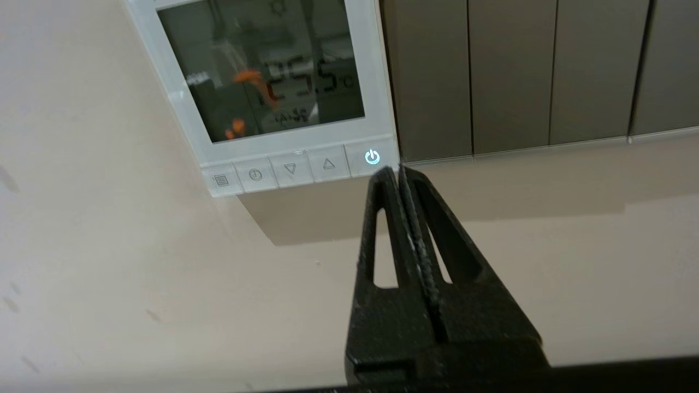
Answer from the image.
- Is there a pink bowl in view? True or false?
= false
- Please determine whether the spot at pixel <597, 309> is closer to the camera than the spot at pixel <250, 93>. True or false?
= false
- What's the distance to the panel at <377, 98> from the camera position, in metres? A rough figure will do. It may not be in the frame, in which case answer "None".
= 0.12
